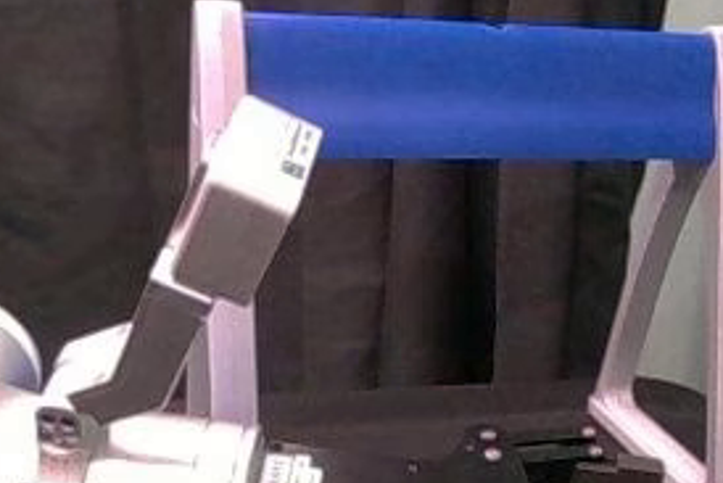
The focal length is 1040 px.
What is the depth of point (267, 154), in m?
0.27
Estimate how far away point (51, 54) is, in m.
1.12
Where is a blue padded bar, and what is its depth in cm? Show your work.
Pixel: (394, 88)
Opposite edges: (477, 157), (482, 25)
Size in pixels = sqrt((482 - 477)**2 + (157 - 25)**2) = 132 px
Physical size ~ 6.6 cm
Distance = focal length * physical size / size in pixels = 1040 * 6.6 / 132 = 52.0 cm
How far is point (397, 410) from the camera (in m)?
0.73
